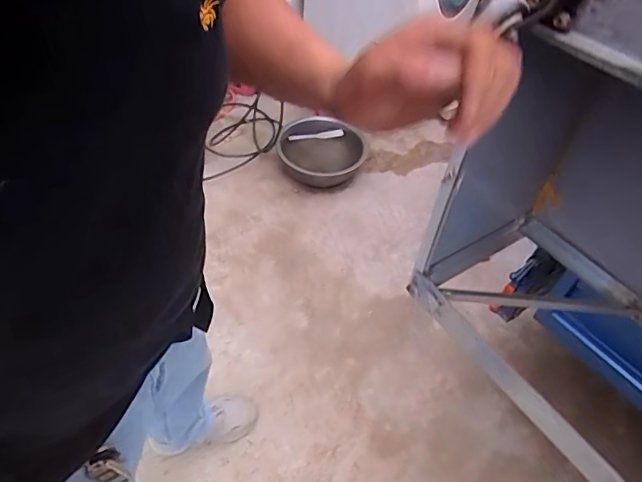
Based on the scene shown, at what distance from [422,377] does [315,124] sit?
1.022m

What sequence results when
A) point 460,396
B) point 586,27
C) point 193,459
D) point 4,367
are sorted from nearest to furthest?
point 4,367
point 586,27
point 193,459
point 460,396

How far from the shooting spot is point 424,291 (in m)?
0.759

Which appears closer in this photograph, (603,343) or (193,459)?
(603,343)

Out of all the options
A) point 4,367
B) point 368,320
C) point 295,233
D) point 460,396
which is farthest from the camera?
point 295,233

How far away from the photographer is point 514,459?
124.5 cm

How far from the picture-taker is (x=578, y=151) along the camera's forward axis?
0.760 m

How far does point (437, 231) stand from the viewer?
694mm

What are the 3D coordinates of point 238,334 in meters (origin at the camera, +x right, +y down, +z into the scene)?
(-0.237, 0.268, 1.395)

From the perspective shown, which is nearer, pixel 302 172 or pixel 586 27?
pixel 586 27

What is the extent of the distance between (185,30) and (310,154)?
1.450 m

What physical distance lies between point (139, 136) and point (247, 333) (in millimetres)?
1041

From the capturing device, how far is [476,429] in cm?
129.3

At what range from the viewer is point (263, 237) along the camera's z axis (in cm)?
165.1

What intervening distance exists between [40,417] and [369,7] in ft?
5.457

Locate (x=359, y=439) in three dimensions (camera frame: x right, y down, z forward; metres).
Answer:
(0.097, 0.502, 1.248)

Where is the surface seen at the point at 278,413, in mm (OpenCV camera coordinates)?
(-113, 454, 1288)

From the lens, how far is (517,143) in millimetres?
853

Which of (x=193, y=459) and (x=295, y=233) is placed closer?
(x=193, y=459)

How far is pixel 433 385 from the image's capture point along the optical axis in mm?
1371

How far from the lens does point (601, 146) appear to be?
0.716 metres

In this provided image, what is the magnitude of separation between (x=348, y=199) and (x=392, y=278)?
0.374 meters

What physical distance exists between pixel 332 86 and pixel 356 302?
1.174 meters
